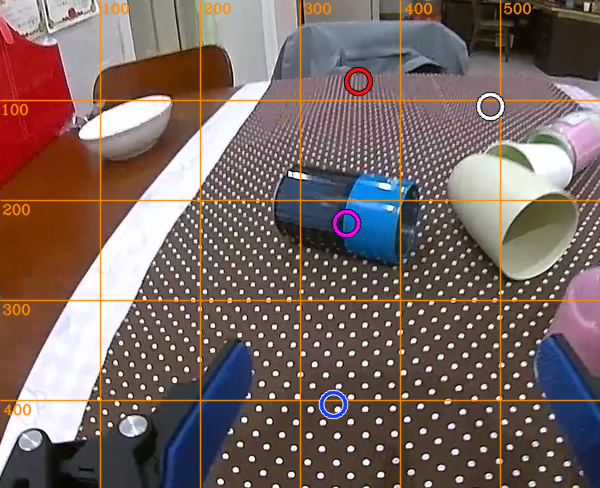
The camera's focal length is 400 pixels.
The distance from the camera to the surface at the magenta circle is 30 cm.
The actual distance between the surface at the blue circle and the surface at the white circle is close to 56 cm.
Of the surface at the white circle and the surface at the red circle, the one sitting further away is the surface at the red circle.
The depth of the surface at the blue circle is 23 cm.
